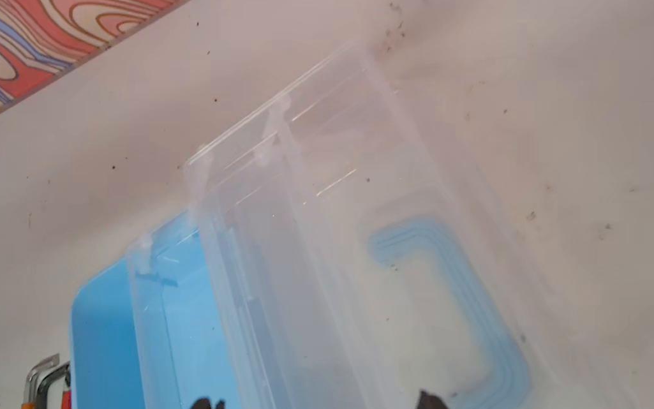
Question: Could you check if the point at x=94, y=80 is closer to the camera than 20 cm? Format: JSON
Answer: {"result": false}

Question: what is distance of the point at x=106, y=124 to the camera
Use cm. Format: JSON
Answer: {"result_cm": 52.4}

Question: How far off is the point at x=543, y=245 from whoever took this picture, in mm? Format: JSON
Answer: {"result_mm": 282}

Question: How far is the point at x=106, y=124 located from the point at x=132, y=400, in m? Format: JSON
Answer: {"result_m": 0.322}

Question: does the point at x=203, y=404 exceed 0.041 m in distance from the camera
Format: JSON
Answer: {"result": true}

